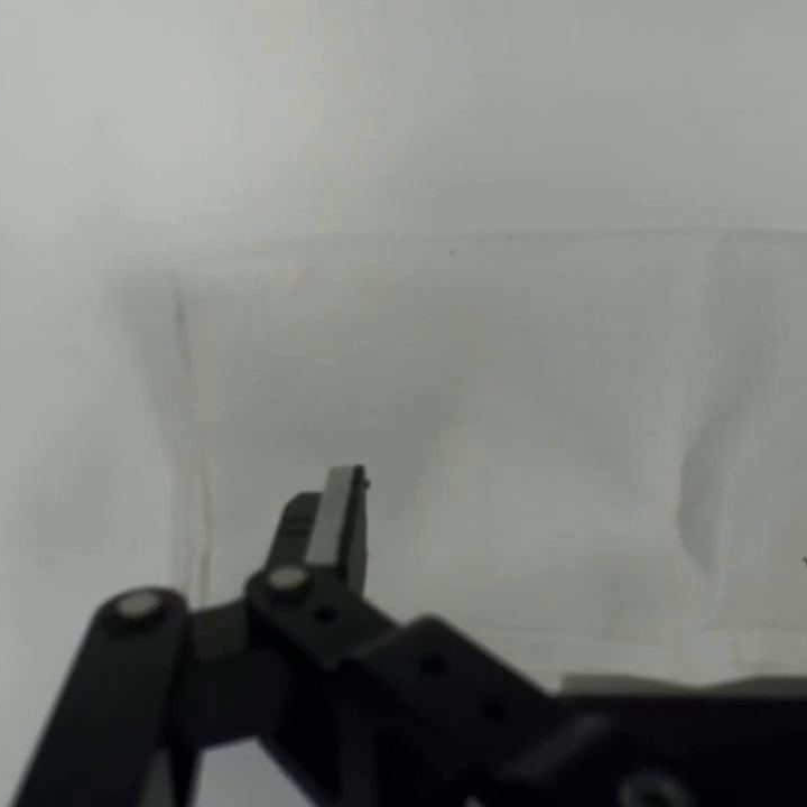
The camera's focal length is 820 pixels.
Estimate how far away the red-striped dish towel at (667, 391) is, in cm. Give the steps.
True size ≈ 12.5 cm
Edge pixels: (664, 234), (673, 634)
Apparent size = sqrt((673 - 664)^2 + (634 - 234)^2) = 400 px
Depth = focal length * true size / apparent size = 820 * 12.5 / 400 = 25.6 cm
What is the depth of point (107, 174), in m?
0.255
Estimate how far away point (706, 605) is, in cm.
25.9
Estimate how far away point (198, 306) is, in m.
0.256
